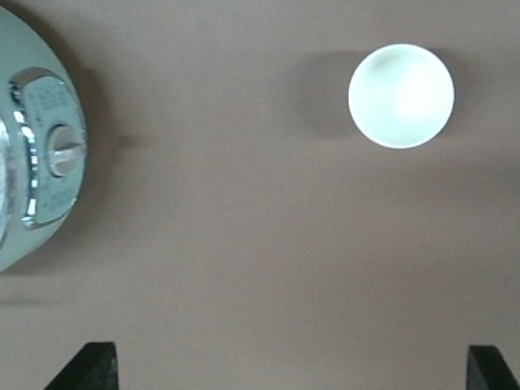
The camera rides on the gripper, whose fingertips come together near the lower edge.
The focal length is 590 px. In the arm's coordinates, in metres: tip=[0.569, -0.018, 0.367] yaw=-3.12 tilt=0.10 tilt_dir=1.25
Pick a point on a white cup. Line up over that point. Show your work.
White cup: pixel (401, 89)
Going straight down, the gripper lands at: (331, 145)
Gap right in the picture ≈ 0.059 m
Gap up in the picture ≈ 0.052 m
Picture right, in the arm's axes = (cos(yaw), sin(yaw)) = (cos(-3.12), sin(-3.12)) = (-1.000, -0.022)
Picture up, in the arm's axes = (-sin(yaw), cos(yaw)) = (0.022, -1.000)
Move = gap right × picture right + gap up × picture up = 0.059 × (-1.000, -0.022) + 0.052 × (0.022, -1.000) = (-0.058, -0.053) m
Target = tip + move = (0.569, -0.018) + (-0.058, -0.053) = (0.511, -0.071) m
Distance to move = √((-0.058)² + (-0.053)²) = 0.079 m
Lined up before the move (within 0.02 m)? 0.079 ≥ 0.02, so no
